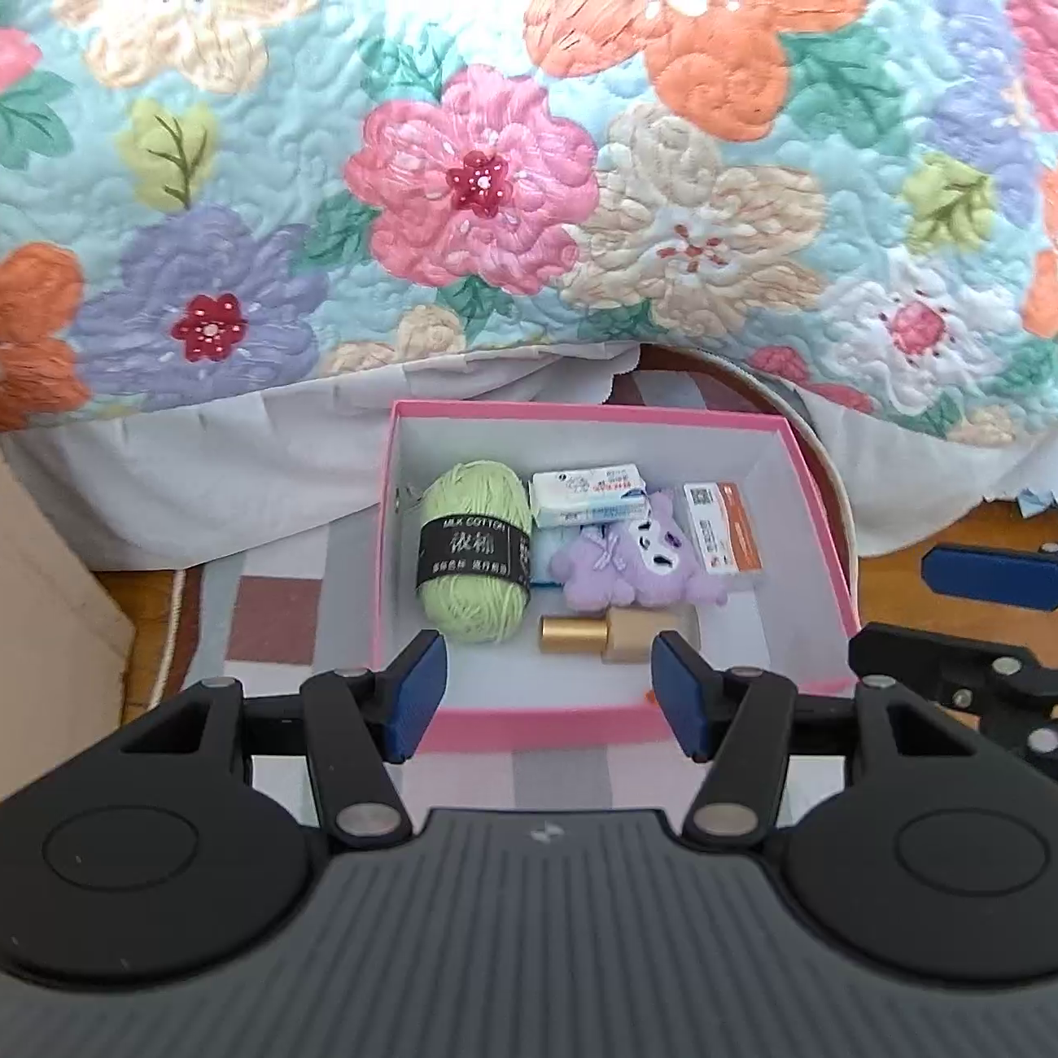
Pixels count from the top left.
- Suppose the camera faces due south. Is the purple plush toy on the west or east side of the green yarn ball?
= west
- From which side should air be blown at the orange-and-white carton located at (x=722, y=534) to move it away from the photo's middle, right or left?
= left
